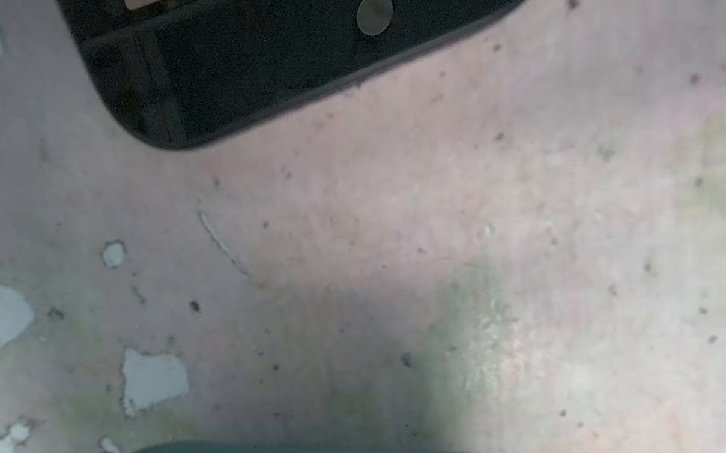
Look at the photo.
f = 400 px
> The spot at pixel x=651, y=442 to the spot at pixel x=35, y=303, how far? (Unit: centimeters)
Approximately 13.0 centimeters.
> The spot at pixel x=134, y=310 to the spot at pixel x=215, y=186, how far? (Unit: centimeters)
Approximately 2.8 centimeters.
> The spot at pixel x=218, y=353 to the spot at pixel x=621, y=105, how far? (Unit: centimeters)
Approximately 8.2 centimeters.
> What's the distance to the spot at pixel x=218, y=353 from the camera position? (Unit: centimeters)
Approximately 7.5 centimeters.
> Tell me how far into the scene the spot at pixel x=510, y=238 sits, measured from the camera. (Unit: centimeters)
Approximately 7.8 centimeters.
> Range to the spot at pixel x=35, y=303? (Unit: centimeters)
Approximately 7.1 centimeters.
